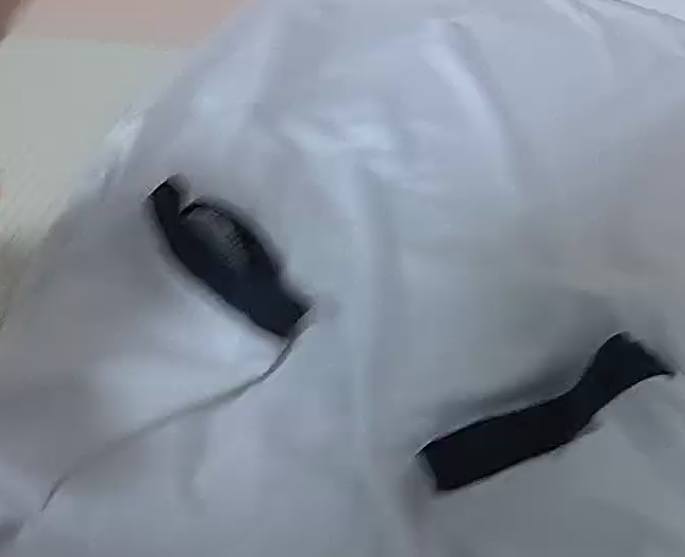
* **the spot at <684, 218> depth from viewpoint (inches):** 9.9
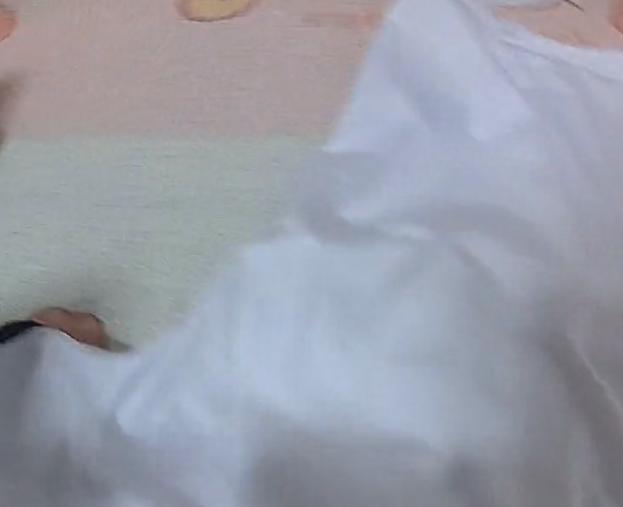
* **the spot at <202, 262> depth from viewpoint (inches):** 9.7
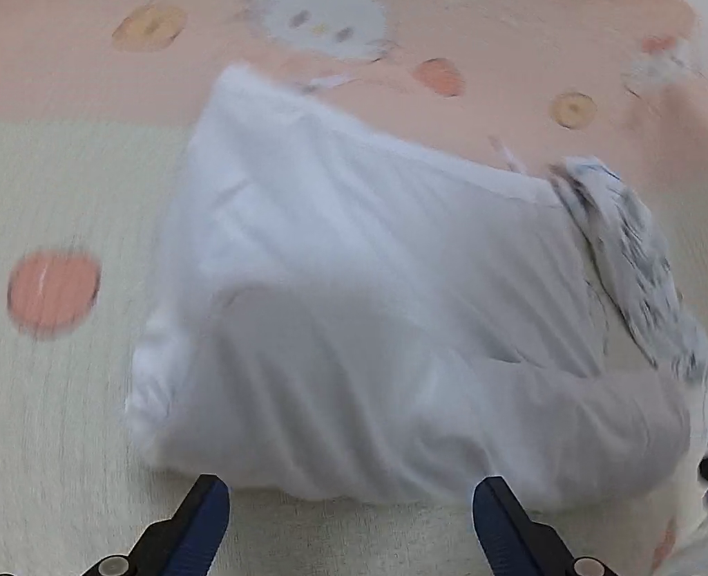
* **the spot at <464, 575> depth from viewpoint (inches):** 6.9
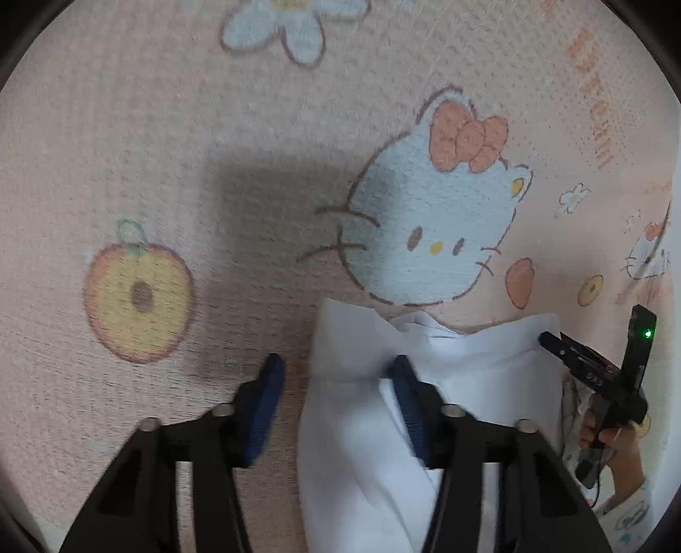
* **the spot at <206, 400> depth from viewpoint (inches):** 4.4
